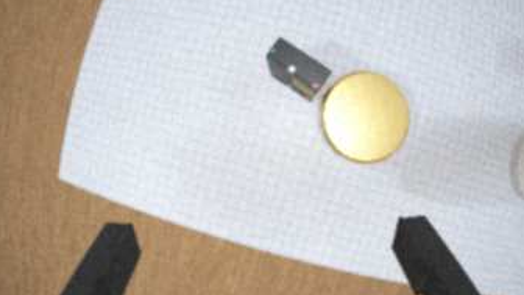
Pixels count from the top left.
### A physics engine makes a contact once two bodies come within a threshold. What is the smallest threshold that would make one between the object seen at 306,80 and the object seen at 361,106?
6 mm

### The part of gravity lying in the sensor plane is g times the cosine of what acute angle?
85 degrees

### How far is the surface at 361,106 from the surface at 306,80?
71 mm

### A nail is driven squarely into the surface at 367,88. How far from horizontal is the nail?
90 degrees

